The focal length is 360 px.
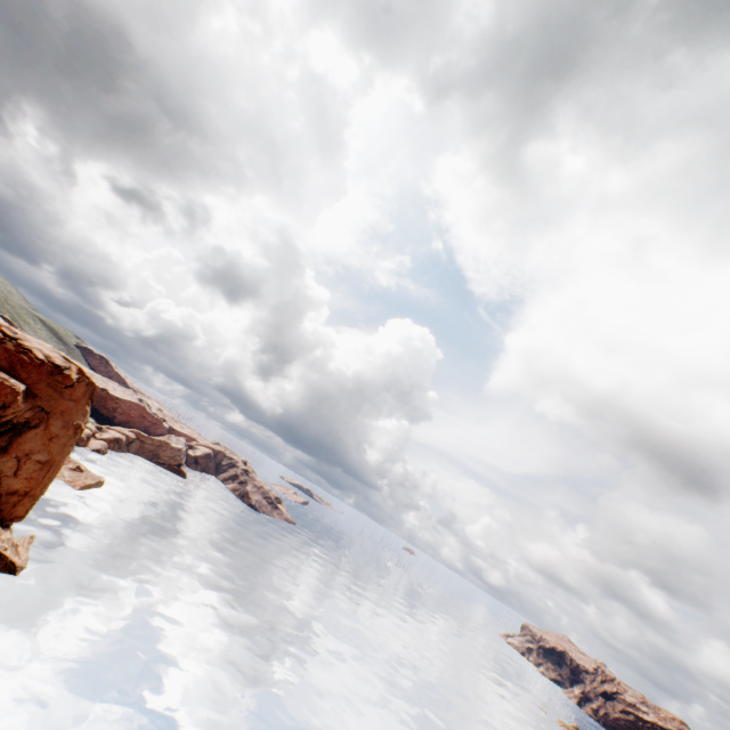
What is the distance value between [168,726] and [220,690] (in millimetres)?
8339

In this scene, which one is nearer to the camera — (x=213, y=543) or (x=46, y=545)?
(x=46, y=545)

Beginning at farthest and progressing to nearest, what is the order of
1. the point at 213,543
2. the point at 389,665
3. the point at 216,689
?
the point at 213,543 → the point at 389,665 → the point at 216,689

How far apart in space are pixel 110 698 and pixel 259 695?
17025mm

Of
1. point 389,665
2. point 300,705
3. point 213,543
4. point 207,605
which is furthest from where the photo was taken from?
point 213,543

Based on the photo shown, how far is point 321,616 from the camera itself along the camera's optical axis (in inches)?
2876

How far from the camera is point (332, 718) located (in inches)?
1761

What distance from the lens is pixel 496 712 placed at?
3083 inches

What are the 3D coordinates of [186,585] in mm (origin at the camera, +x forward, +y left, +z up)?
(54688, 26746, -33069)

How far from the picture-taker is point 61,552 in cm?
4503

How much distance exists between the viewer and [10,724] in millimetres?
24547

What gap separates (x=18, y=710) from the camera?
25688 millimetres

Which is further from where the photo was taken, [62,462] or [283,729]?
[62,462]

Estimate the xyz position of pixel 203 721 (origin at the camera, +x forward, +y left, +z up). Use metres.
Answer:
(33.59, 14.85, -32.81)

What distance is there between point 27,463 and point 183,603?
26.7 m

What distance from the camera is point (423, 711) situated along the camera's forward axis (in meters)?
59.9

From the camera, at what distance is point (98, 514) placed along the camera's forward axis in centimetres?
5997

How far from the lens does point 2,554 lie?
36.8m

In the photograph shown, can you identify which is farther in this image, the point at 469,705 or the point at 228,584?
the point at 469,705

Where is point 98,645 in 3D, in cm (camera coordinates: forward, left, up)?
(3500, 2554, -2685)

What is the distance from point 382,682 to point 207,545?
40.8 m

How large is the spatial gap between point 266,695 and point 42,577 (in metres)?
27.8

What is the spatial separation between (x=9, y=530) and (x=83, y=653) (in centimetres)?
1751
